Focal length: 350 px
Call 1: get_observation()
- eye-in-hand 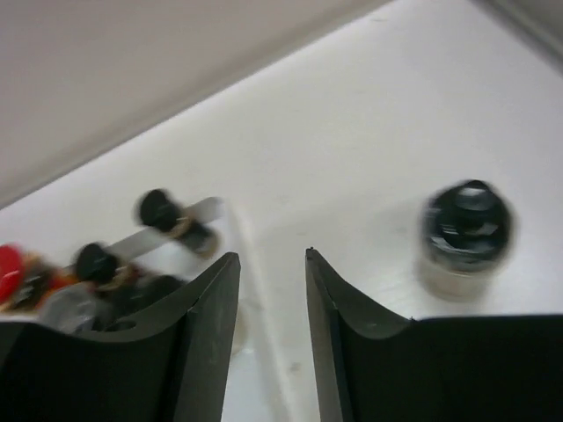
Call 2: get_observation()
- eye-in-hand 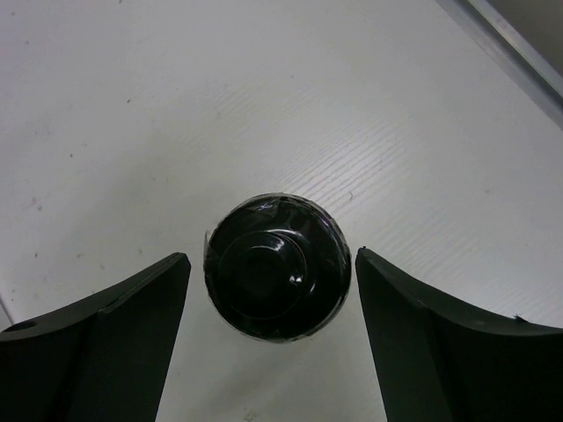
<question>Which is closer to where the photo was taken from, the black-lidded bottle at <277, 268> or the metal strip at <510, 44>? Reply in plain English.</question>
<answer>Of the black-lidded bottle at <277, 268> and the metal strip at <510, 44>, the shallower in depth is the black-lidded bottle.</answer>
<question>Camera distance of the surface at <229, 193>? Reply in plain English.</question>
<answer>From where the picture was taken, the surface at <229, 193> is about 10 inches away.</answer>
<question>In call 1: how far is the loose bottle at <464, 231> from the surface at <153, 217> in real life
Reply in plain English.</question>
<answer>The segment joining the surface at <153, 217> and the loose bottle at <464, 231> has a length of 10 inches.</answer>
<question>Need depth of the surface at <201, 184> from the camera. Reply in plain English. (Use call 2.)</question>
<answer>Seen from the camera, the surface at <201, 184> lies at a depth of 10 inches.</answer>
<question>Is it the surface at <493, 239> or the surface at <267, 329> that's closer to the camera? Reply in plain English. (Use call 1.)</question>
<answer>Looking at the surface at <493, 239> and the surface at <267, 329>, the camera sits closer to the surface at <493, 239>.</answer>
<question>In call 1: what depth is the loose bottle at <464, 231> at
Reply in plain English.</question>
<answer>The depth of the loose bottle at <464, 231> is 9 inches.</answer>
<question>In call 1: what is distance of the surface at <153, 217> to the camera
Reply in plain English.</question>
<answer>By my estimate, the surface at <153, 217> is 13 inches from the camera.</answer>
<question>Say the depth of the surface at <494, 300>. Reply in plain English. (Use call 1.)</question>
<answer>The camera sees the surface at <494, 300> at a depth of 12 inches.</answer>
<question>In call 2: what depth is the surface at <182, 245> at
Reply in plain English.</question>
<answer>The surface at <182, 245> has a depth from the camera of 10 inches.</answer>
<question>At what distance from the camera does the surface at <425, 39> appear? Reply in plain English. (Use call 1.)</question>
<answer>The distance between the lens and the surface at <425, 39> is 18 inches.</answer>
